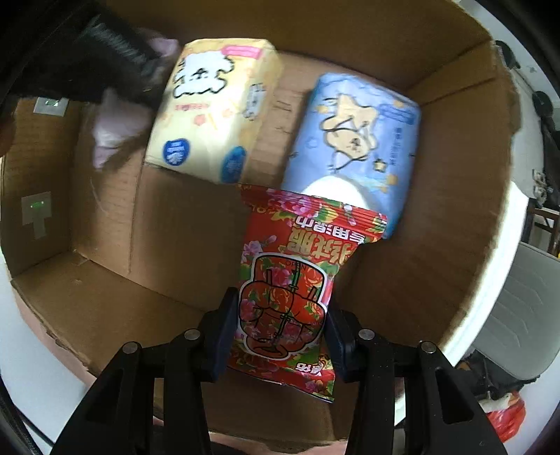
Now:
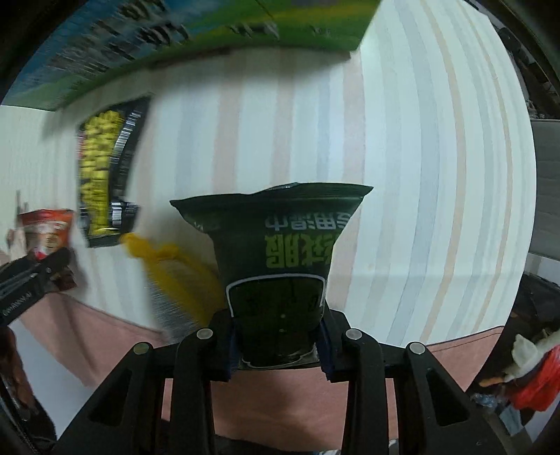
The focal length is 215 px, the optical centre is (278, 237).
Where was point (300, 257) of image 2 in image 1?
moved
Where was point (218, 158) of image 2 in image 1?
hidden
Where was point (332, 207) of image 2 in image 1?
moved
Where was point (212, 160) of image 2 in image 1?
hidden
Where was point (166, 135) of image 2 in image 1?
hidden
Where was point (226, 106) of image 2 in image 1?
hidden
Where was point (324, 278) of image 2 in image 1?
on the gripper
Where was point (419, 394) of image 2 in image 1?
on the gripper
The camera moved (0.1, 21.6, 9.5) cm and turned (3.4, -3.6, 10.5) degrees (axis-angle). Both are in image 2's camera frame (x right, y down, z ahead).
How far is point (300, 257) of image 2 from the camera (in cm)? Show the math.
Same point in image 1: it moved, so can't triangulate
Depth by eye ~ 7.3 cm
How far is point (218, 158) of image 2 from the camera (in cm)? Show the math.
Same point in image 1: hidden, so can't triangulate
Depth by eye ~ 11.7 cm
